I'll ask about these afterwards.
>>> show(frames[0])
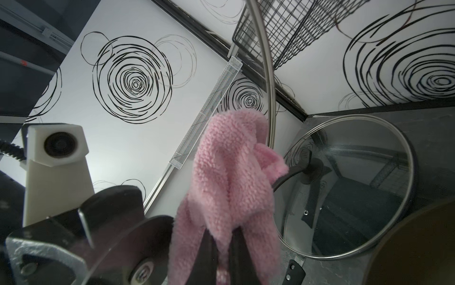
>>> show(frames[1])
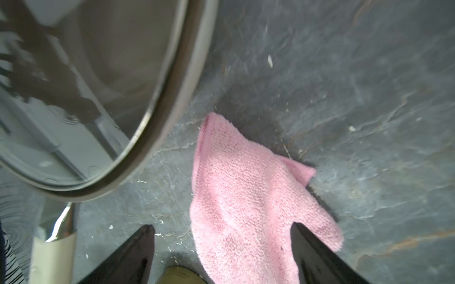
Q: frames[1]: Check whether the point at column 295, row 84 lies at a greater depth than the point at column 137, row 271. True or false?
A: true
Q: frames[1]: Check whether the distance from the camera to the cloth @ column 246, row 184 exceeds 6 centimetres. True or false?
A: true
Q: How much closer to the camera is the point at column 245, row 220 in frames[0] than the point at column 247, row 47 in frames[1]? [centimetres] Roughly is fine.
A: 6
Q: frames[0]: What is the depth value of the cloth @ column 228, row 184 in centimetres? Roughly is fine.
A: 9
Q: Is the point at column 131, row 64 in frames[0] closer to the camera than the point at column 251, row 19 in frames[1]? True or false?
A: false
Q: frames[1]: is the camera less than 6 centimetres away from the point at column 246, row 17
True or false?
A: false
